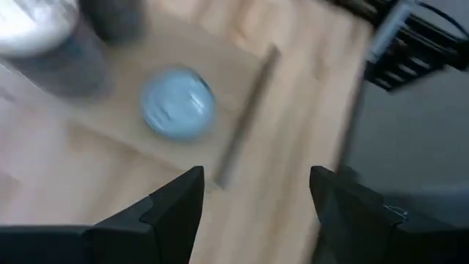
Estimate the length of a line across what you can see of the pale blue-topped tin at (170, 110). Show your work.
Physical span ≈ 8.4 cm
Endpoints: (150, 127), (206, 82)
Apparent span = √((206 − 150)² + (127 − 82)²) = 72 px
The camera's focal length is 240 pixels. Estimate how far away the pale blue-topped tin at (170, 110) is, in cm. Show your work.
Depth = focal length × physical span ÷ apparent span = 240 × 8.4 ÷ 72 = 28.0 cm
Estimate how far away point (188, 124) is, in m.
0.267
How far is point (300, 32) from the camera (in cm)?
54.9
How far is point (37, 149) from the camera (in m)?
0.397
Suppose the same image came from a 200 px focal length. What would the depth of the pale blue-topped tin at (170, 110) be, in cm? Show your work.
Depth = focal length × physical span ÷ apparent span = 200 × 8.4 ÷ 72 = 23.3 cm
